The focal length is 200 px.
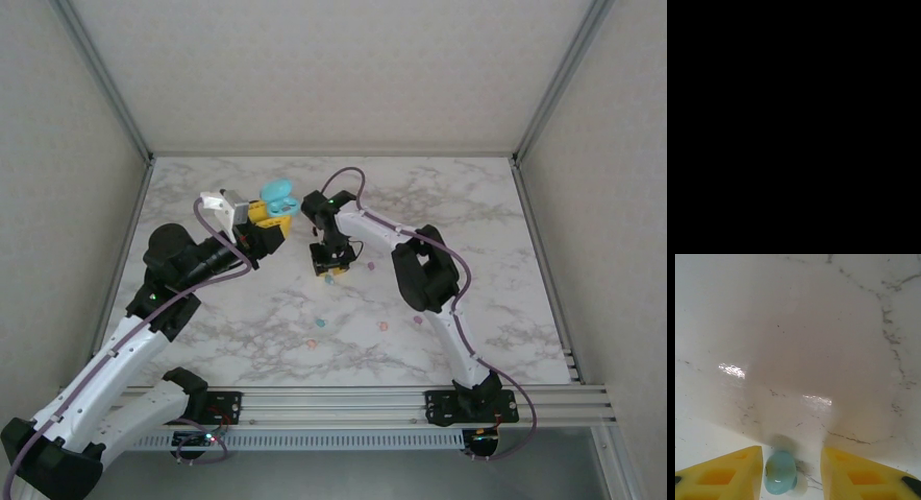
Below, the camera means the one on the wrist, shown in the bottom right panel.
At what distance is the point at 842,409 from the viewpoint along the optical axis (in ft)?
0.27

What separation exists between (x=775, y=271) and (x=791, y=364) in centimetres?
3.1

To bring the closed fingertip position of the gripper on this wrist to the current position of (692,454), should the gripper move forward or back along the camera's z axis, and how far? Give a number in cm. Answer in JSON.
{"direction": "forward", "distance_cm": 1.8}

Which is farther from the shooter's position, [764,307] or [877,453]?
[877,453]

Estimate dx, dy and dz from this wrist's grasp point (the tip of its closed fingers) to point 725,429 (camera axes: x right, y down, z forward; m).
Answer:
(-0.033, -0.010, 0.005)

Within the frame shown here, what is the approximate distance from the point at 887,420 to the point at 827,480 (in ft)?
0.11

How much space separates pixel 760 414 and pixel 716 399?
2.0 cm

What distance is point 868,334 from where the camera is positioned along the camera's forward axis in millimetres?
67

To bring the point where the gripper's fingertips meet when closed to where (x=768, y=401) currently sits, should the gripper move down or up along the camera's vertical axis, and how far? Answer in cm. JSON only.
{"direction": "up", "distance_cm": 2.6}

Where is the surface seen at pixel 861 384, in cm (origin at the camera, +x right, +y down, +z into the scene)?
(2.3, 0.3, 7.6)

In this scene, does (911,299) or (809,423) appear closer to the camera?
(911,299)

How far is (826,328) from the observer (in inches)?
2.66

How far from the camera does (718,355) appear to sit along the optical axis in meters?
0.08

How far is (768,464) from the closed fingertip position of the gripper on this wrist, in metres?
0.01

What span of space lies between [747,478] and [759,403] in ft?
0.10

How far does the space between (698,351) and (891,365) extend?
72mm

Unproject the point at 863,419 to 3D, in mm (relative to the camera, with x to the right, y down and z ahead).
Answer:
(27, 17, 83)

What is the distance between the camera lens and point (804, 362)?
74mm

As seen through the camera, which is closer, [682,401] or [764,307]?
[764,307]

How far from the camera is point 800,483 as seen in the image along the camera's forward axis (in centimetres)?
10.8

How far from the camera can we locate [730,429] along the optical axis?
0.317ft

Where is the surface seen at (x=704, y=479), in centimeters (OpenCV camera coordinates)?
(-3.1, 3.4, 6.5)

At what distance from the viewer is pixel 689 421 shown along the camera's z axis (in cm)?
9.8

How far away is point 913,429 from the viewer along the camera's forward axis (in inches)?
3.23
